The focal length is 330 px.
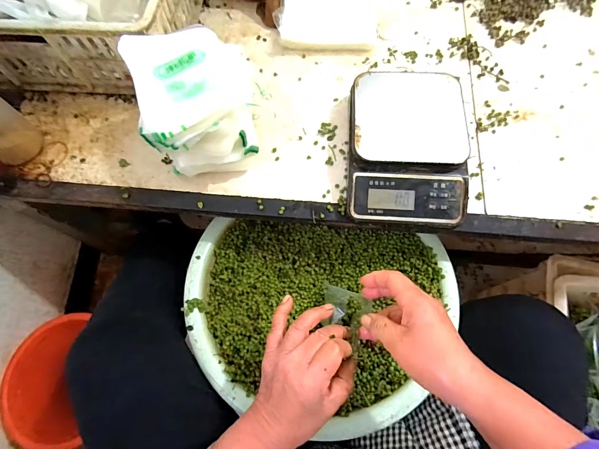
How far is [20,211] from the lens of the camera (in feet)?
1.930

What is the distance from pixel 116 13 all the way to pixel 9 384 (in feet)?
2.345

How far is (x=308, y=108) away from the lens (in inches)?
20.04

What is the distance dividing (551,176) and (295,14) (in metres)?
0.463

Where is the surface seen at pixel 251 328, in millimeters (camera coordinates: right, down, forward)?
(-68, 148, 469)

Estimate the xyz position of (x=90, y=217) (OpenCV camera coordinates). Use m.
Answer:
(-0.452, -0.016, 0.712)

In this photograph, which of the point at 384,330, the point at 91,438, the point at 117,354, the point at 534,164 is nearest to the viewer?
the point at 384,330

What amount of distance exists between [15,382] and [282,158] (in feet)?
2.315

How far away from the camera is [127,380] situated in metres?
0.407

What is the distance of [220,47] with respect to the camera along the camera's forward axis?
16.42 inches

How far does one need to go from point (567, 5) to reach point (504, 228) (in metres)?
0.455

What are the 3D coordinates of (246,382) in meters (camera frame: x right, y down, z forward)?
(-0.067, 0.202, 0.421)

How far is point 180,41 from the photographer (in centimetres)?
40.3

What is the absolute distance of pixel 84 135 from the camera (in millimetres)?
501

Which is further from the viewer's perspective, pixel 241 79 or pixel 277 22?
pixel 277 22

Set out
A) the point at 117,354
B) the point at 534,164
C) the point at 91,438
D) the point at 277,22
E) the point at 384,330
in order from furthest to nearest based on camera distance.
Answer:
the point at 277,22 → the point at 534,164 → the point at 117,354 → the point at 91,438 → the point at 384,330

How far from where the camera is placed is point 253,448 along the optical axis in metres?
0.308

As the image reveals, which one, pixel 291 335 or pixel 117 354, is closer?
pixel 291 335

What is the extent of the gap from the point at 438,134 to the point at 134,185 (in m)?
0.421

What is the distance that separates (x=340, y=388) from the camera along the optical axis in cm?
33.1

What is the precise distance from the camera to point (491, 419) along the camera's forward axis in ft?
0.792

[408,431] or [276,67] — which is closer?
[408,431]

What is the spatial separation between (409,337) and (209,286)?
12.51 inches
